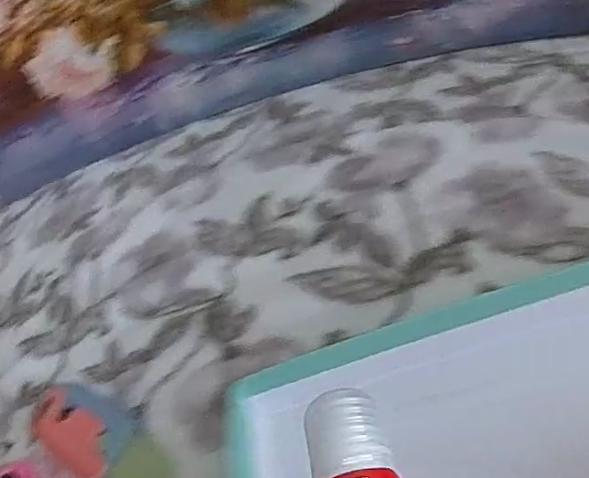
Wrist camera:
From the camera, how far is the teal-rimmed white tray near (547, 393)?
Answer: 21.1 cm
